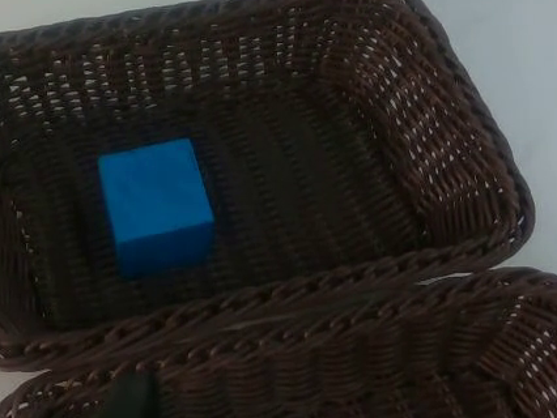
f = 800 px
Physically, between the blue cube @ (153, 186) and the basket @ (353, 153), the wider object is the basket.
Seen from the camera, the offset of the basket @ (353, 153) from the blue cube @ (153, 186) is 4.6 inches right, 0.9 inches up and 3.3 inches forward.
